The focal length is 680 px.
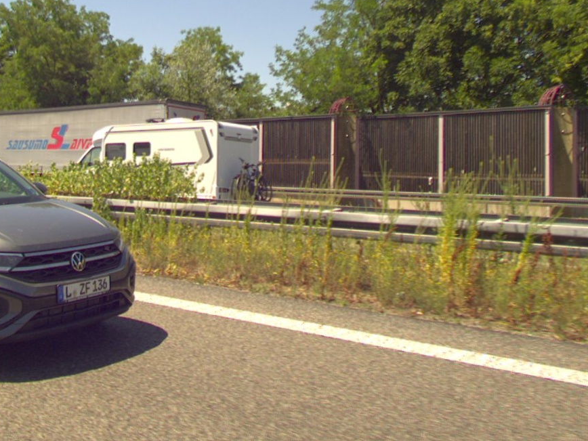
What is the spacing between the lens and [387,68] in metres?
30.7

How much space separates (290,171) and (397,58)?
48.5ft

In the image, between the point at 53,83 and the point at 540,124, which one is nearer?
the point at 540,124

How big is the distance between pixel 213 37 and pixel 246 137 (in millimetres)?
32905

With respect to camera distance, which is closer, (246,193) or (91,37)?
(246,193)

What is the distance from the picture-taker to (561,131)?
27255 mm

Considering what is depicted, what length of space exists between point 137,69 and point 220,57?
672cm

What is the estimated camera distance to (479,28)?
3518 centimetres

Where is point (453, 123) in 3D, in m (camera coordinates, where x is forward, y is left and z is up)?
(28.25, -6.05, 3.76)

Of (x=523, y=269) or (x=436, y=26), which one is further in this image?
(x=436, y=26)

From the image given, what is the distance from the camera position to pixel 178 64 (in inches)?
1675

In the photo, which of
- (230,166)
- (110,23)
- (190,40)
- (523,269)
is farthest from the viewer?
(190,40)

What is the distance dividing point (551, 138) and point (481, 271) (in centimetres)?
2035

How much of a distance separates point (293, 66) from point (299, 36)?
1944mm

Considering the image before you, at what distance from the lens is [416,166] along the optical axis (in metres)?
29.4

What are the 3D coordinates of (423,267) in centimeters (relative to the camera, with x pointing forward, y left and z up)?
(842, -142, -50)

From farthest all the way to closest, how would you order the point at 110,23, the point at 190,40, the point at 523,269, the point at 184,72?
the point at 190,40
the point at 110,23
the point at 184,72
the point at 523,269

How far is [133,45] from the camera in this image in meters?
47.9

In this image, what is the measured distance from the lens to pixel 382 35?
30.1 metres

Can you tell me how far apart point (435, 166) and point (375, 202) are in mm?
20611

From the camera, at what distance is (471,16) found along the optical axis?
2849cm

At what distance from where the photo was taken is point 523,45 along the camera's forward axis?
1155 inches

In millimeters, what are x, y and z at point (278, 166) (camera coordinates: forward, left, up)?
(17806, 413, 1349)
